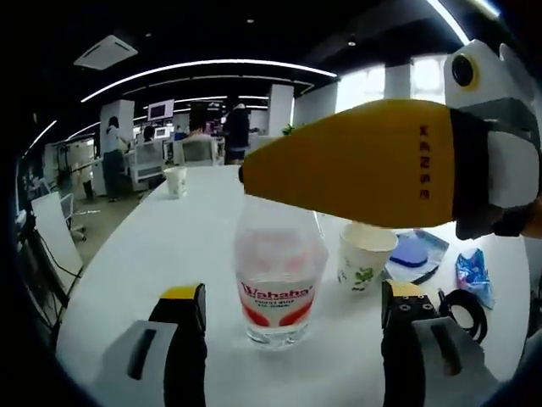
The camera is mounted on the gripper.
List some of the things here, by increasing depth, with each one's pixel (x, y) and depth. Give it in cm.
1. clear plastic water bottle: [281, 252], 8.4 cm
2. white paper cup: [365, 249], 17.2 cm
3. clear bag with blue item: [418, 253], 25.9 cm
4. white paper cup: [175, 176], 42.1 cm
5. white office chair: [196, 153], 184.9 cm
6. white office chair: [148, 157], 188.1 cm
7. computer monitor: [163, 109], 216.3 cm

